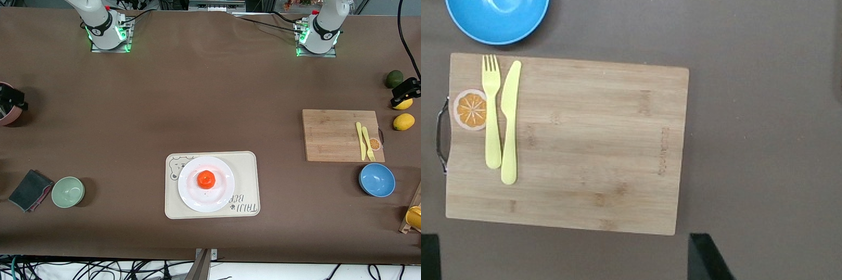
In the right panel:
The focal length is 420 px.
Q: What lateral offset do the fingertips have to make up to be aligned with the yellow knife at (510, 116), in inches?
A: left: 4.0 in
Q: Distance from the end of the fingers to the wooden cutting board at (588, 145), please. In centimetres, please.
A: 41.9 cm
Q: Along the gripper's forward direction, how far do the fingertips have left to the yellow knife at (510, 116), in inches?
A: 16.3 in
